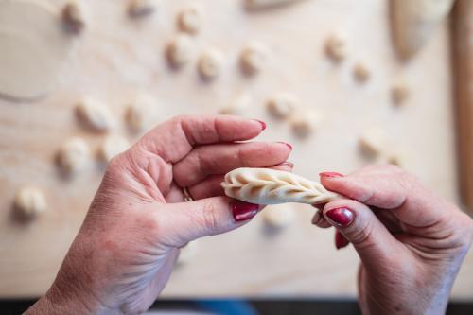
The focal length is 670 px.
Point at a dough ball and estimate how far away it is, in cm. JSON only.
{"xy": [94, 114], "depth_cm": 56.2}
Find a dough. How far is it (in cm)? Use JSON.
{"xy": [273, 187], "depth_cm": 39.9}
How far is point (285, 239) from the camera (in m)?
0.587
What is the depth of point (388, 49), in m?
0.616
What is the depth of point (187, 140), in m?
0.445
